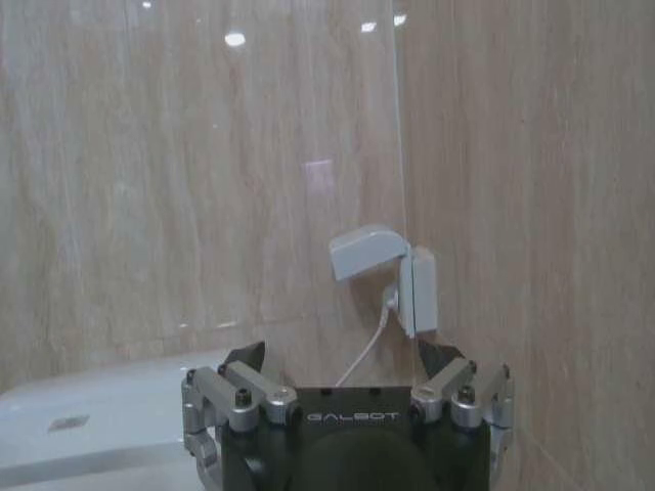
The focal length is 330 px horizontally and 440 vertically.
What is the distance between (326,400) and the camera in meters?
0.139

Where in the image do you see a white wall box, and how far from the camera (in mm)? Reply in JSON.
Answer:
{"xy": [424, 291], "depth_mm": 482}

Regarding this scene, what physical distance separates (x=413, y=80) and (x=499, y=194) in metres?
0.271

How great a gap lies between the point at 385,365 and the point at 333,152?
1.038ft

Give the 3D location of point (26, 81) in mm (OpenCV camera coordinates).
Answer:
(-554, -229, 597)

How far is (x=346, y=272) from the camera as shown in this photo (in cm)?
48.7

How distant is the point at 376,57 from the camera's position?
1.991ft

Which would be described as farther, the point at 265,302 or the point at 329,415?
the point at 265,302

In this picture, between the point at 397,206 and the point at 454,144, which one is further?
the point at 397,206

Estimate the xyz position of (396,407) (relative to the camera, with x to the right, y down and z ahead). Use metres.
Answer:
(0.027, 0.048, 0.132)

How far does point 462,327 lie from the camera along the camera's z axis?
404 mm

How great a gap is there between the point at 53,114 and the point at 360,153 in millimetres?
560

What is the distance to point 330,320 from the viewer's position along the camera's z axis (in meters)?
0.629

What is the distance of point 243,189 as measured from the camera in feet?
2.001

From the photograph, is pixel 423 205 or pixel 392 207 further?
pixel 392 207

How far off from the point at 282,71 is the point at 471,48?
1.191ft

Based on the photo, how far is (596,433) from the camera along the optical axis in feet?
0.684

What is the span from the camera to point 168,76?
592 millimetres
